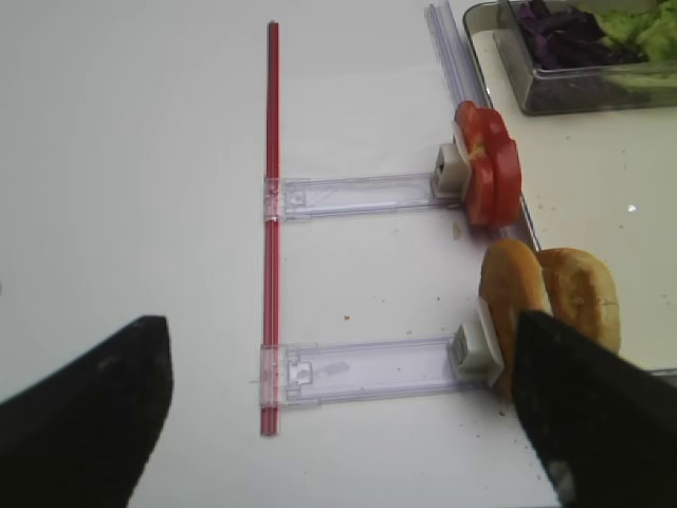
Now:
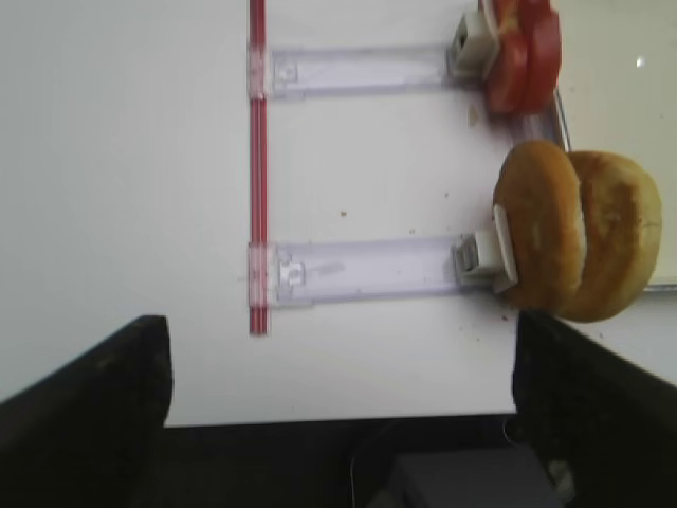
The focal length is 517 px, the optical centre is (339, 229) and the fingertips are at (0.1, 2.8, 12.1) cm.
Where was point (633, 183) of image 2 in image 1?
[589, 269]
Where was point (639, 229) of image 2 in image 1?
[599, 307]
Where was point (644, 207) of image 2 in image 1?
[601, 289]
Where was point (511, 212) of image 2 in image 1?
[492, 304]
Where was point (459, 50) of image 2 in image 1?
[440, 175]
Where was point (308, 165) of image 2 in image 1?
[315, 275]
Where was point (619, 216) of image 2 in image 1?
[582, 299]
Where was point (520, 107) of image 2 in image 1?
[494, 219]
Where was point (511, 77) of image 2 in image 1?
[482, 193]
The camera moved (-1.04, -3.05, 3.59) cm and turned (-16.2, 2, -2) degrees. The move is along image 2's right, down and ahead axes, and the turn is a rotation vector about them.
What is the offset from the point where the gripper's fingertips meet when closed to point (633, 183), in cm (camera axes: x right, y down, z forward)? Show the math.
Same point in image 1: (589, 269)
Lens distortion: small
Corrected for the turn = (589, 269) rotated by (16.2, -2, 2) degrees = (572, 130)
Shift in x = 572 − 633 = -61 px
Pixels from centre = 572 − 339 = 233 px
Depth = (focal length × move right − pixels from centre × move ahead) ÷ shift = (517 × (-1.04) − 233 × 3.59) ÷ (-61) = (-537.68 − 836.47) ÷ (-61) = -1374.15 ÷ (-61) = 22.5 cm
Right of the camera ≈ 12.6 cm
Down from the camera ≈ -2.0 cm
Offset = (right, down, depth) − fingertips = (12.6, -2.0, 22.5) − (0.1, 2.8, 12.1) = (12.5, -4.8, 10.4) cm
Between the fingers? no
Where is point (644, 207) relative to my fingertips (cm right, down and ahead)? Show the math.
Same point in image 1: (601, 289)
Lens distortion: small
Corrected for the turn = (601, 289) rotated by (16.2, -2, 2) degrees = (580, 151)
Shift in x = 580 − 644 = -64 px
Pixels from centre = 580 − 339 = 241 px
Depth = (focal length × move right − pixels from centre × move ahead) ÷ shift = (517 × (-1.04) − 241 × 3.59) ÷ (-64) = (-537.68 − 865.19) ÷ (-64) = -1402.87 ÷ (-64) = 21.9 cm
Right of the camera = (x − centre x) × depth ÷ focal length = (644 − 339) × 21.9 ÷ 517 = 12.9 cm
Down from the camera = (y − centre y) × depth ÷ focal length = (207 − 229) × 21.9 ÷ 517 = -0.9 cm
Offset = (right, down, depth) − fingertips = (12.9, -0.9, 21.9) − (0.1, 2.8, 12.1) = (12.8, -3.7, 9.8) cm
Between the fingers? no
